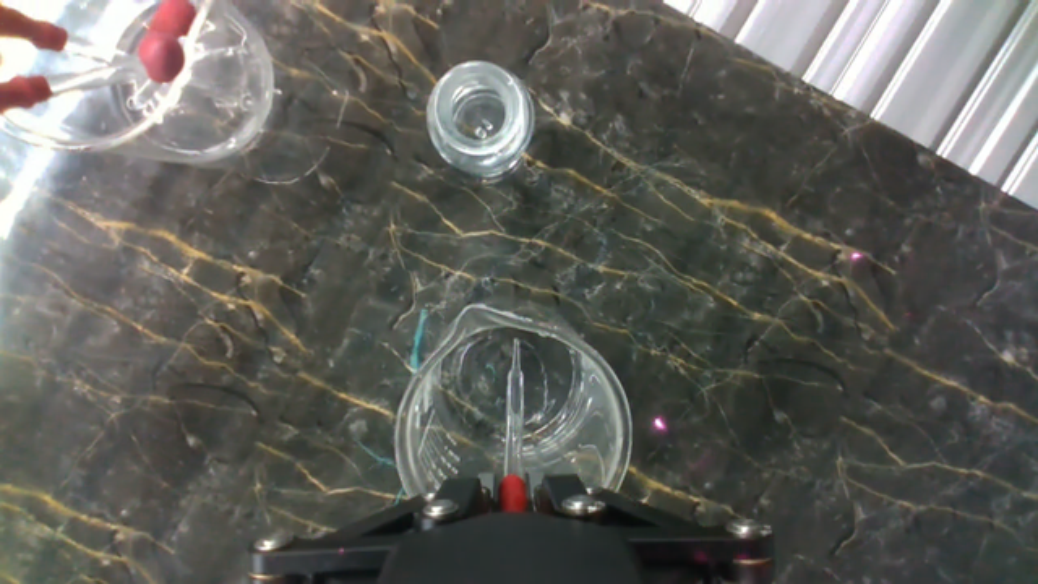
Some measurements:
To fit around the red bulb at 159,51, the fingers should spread 1.3 cm.
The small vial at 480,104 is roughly 4.5 cm across.
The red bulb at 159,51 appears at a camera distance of 23.2 cm.
